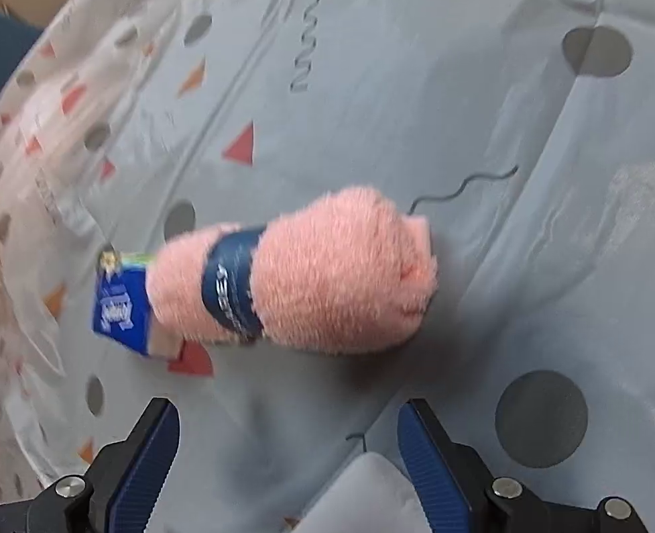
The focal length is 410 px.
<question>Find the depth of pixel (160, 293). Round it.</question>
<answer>I'd estimate 0.18 m.</answer>
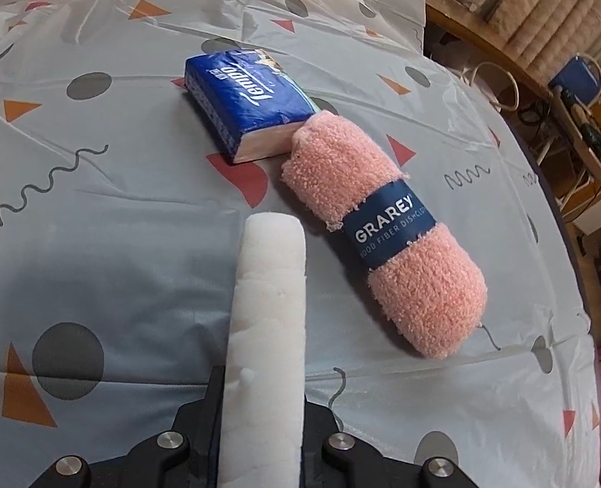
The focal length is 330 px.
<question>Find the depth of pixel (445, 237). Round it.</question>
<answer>I'd estimate 0.14 m.</answer>
